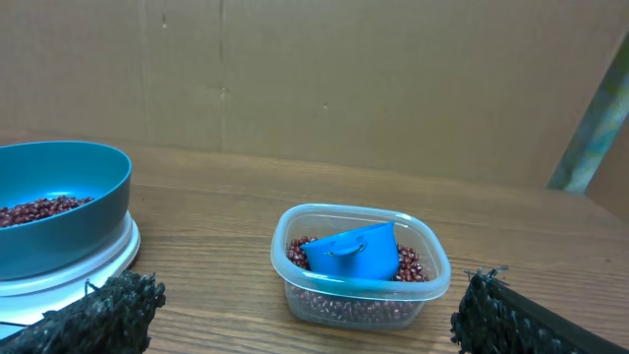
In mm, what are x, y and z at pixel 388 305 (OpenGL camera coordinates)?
(66, -111, -272)

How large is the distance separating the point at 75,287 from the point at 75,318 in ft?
0.90

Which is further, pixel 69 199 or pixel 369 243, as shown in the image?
pixel 69 199

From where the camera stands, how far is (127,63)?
1.854 feet

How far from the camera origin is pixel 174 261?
35.2 cm

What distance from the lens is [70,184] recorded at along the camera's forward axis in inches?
14.33

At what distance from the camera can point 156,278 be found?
326 millimetres

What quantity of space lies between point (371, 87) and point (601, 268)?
16.79 inches

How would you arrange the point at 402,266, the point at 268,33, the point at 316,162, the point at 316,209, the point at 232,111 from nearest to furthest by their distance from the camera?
the point at 402,266, the point at 316,209, the point at 268,33, the point at 232,111, the point at 316,162

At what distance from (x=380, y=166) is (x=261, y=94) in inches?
10.63

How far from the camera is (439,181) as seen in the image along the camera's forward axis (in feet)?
2.03

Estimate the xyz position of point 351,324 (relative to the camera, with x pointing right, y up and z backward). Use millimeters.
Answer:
(36, -134, -286)

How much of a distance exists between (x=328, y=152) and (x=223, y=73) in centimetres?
24.4

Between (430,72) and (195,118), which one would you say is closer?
(430,72)

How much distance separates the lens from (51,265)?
260mm

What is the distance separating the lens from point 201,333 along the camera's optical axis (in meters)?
0.28

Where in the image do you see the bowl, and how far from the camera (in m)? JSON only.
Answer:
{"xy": [59, 222], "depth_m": 0.244}

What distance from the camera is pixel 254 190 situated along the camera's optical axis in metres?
0.51
